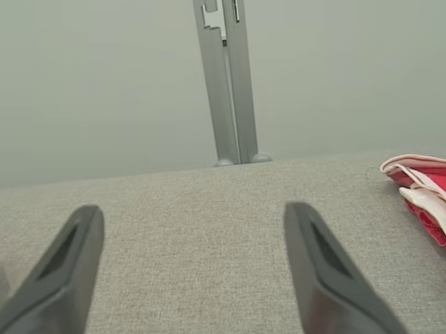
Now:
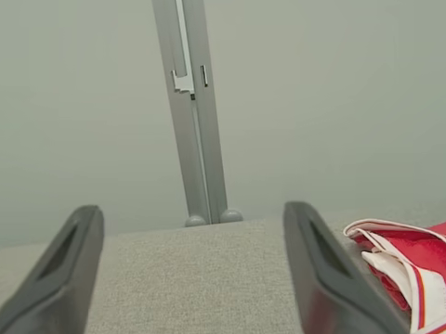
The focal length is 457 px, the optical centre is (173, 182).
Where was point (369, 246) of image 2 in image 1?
[408, 182]
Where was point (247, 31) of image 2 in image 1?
out of view
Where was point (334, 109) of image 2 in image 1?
[375, 45]
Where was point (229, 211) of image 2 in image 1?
[259, 155]
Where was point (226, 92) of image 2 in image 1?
[258, 28]
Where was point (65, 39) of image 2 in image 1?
out of view
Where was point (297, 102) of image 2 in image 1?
[335, 38]
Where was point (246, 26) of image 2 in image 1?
out of view
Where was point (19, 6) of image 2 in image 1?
out of view
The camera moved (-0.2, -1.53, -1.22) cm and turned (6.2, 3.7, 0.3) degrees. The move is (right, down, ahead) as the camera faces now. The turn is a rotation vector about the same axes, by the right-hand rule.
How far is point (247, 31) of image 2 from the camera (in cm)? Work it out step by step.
Same point in image 1: out of view, so can't triangulate
Estimated depth: about 70.9 cm
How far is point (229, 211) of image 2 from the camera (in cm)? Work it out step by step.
Same point in image 1: (259, 155)
Lens distortion: small
Corrected for the turn = (259, 155) rotated by (-6.2, -3.7, -0.3) degrees = (229, 204)
Shift in y = 204 - 211 = -7 px, too small to triangulate
Estimated depth: about 82.5 cm
